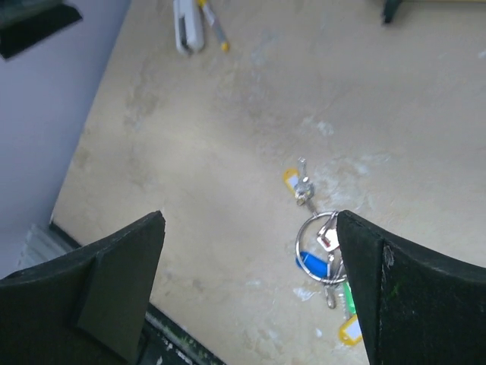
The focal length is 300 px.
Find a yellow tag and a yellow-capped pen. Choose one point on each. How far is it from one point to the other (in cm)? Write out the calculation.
Yellow tag: pixel (350, 331), depth ≈ 34.0 cm
Yellow-capped pen: pixel (209, 15), depth ≈ 49.4 cm
Gap in the image plane ≈ 48.6 cm
Depth gap = 49.4 - 34.0 = 15.4 cm
Total distance = √(gap in the image plane² + depth gap²) = √(48.6² + 15.4²) = 51.0 cm
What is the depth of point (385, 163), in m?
0.350
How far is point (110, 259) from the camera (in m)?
0.096
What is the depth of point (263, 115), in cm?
43.3
